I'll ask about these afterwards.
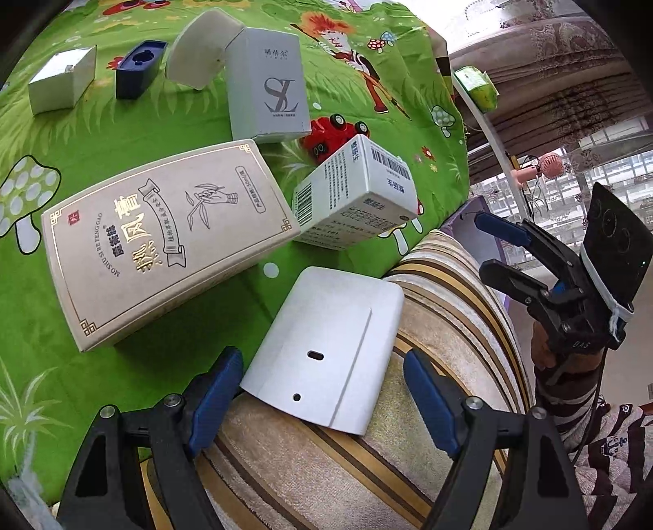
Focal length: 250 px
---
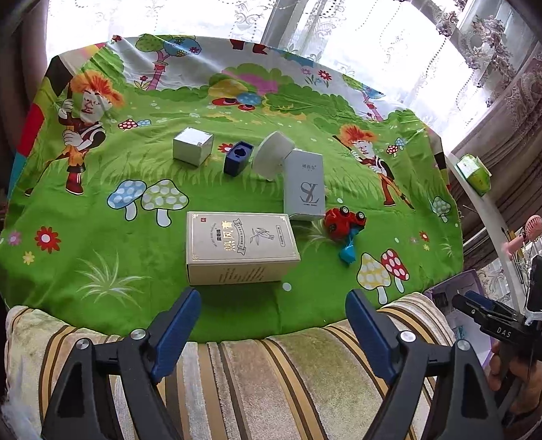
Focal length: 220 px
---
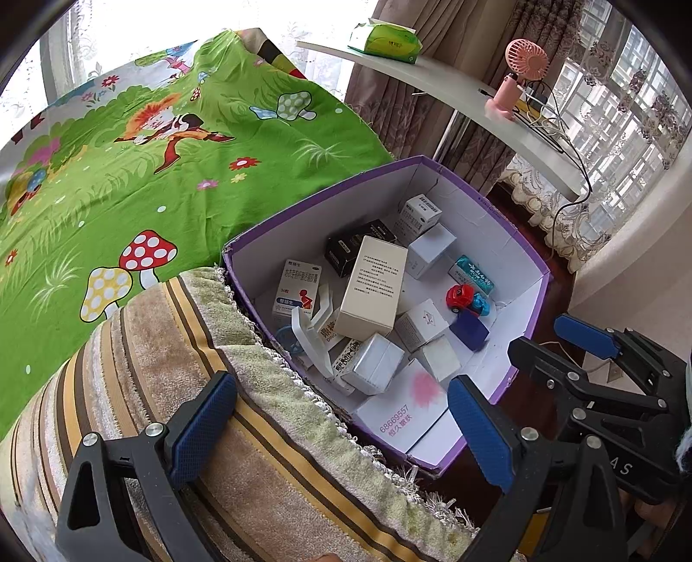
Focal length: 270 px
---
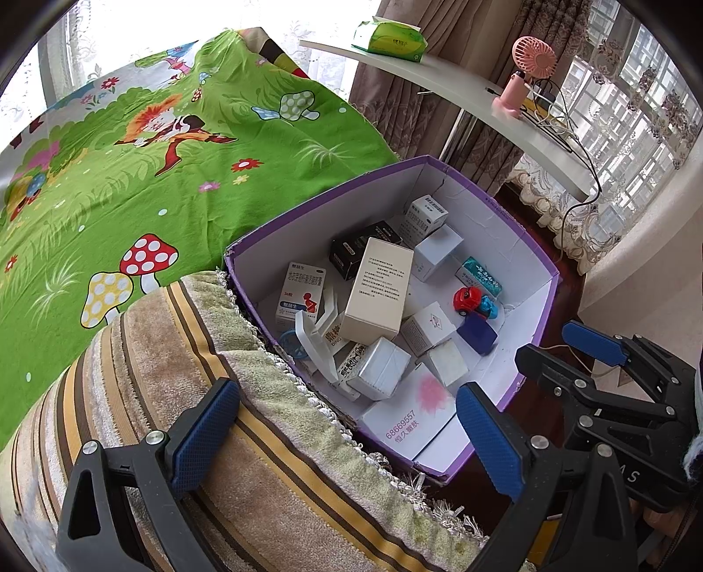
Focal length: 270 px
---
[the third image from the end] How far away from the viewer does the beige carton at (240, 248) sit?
Approx. 17.6 cm.
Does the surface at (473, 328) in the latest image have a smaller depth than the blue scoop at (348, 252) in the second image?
No.
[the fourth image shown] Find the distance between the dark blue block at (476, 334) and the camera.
Approx. 31.7 cm.
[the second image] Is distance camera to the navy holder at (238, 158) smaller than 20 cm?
No.
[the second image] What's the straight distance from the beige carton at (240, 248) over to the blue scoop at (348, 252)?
Approx. 14.6 cm.
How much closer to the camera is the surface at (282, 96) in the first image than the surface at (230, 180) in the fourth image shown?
12.1 cm.
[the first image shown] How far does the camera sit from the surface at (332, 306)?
Approx. 12.4 cm.
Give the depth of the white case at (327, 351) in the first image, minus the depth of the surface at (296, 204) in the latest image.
-12.8 cm.
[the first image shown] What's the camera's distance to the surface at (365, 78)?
Approx. 28.7 cm.
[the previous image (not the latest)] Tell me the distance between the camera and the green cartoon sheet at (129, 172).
Approx. 23.8 cm.
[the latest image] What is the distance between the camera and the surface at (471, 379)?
Approx. 29.6 cm.
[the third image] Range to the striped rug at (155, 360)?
Approx. 9.6 cm.
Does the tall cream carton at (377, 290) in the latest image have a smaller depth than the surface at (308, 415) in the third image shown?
No.
